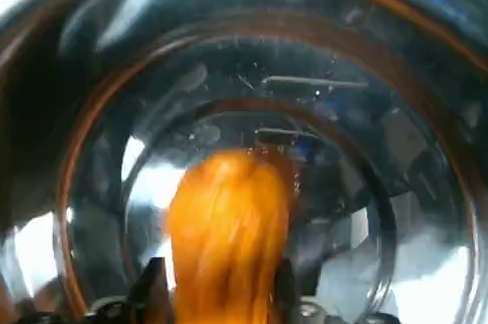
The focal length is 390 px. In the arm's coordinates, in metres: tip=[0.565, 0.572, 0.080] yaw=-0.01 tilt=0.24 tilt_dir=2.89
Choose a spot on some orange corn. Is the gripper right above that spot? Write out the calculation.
Orange corn: at (221, 228)
Where the gripper would land: (221, 274)
Offset right in the image: about 0.008 m
Offset up in the image: about 0.026 m
Image right, in the arm's axes = (cos(yaw), sin(yaw)) = (cos(-0.01), sin(-0.01)) = (1.000, -0.010)
Image up, in the arm's axes = (-sin(yaw), cos(yaw)) = (0.010, 1.000)
Move = offset right * image right + offset up * image up = 0.008 * (1.000, -0.010) + 0.026 * (0.010, 1.000) = (0.008, 0.026) m
New position = tip + move = (0.565, 0.572) + (0.008, 0.026) = (0.573, 0.598) m
Distance to move = sqrt(0.008^2 + 0.026^2) = 0.027 m
Lined up (within 0.02 m)? 0.027 >= 0.02, so no
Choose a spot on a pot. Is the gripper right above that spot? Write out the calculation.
Pot: at (400, 50)
Where the gripper would land: (221, 274)
Offset right in the image: about 0.073 m
Offset up in the image: about 0.094 m
Image right, in the arm's axes = (cos(yaw), sin(yaw)) = (cos(-0.01), sin(-0.01)) = (1.000, -0.010)
Image up, in the arm's axes = (-sin(yaw), cos(yaw)) = (0.010, 1.000)
Move = offset right * image right + offset up * image up = 0.073 * (1.000, -0.010) + 0.094 * (0.010, 1.000) = (0.074, 0.093) m
New position = tip + move = (0.565, 0.572) + (0.074, 0.093) = (0.639, 0.665) m
Distance to move = sqrt(0.074^2 + 0.093^2) = 0.119 m
Lined up (within 0.02 m)? 0.119 >= 0.02, so no
